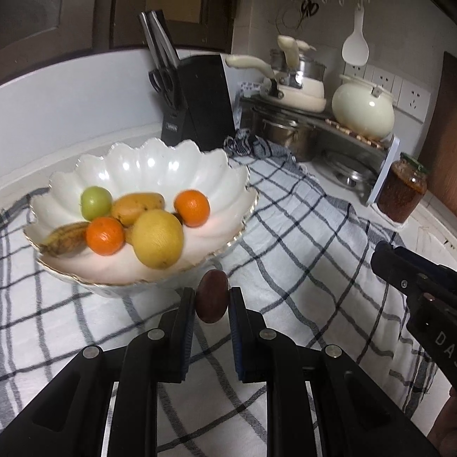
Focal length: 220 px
To widen the gap between the black knife block at 203,119 and the banana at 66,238 by nudging only the banana, which side of the banana do you touch, left or right, in the camera's view?
=> right
Consider two statements: the banana is to the right of the black knife block at 203,119, and the banana is to the left of the black knife block at 203,119. Which statement fails, the second claim or the first claim?
=> the first claim
Turning the image 90 degrees counterclockwise, in which half would the lemon land, bottom or top?
=> bottom
Would the black knife block at 203,119 lead if the black knife block at 203,119 and the banana got reeled in toward the camera together?
=> no
